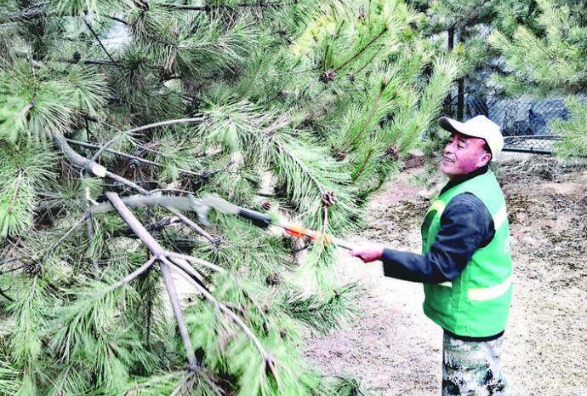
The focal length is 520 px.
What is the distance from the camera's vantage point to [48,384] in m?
1.65

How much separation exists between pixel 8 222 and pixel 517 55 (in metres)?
5.18

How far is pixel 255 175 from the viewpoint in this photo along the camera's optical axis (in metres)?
2.33

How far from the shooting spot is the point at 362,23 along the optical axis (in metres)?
2.41

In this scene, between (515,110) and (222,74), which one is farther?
(515,110)

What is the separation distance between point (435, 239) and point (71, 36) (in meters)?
2.12

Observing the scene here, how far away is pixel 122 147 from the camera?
2504mm

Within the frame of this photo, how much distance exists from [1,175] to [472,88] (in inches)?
270

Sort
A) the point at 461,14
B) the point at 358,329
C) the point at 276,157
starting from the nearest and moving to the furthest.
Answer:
the point at 276,157
the point at 358,329
the point at 461,14

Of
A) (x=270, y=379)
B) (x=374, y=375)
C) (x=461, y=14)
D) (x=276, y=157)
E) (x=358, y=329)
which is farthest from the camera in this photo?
(x=461, y=14)

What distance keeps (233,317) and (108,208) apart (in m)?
0.75

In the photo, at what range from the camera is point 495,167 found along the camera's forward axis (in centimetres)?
697

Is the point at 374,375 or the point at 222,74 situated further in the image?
the point at 374,375

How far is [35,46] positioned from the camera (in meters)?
2.46

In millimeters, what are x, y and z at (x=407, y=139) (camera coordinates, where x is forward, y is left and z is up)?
(2453, -538, 278)

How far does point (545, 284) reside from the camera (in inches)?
187

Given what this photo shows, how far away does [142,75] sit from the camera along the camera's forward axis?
2.51m

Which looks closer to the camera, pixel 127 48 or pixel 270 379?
pixel 270 379

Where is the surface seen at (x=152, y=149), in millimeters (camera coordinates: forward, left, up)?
(2234, 607, 209)

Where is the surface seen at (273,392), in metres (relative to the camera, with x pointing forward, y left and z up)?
(1.21, 0.05, -0.45)

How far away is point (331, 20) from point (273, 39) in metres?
0.31

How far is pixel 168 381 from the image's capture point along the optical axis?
53.0 inches

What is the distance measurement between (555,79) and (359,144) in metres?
3.54
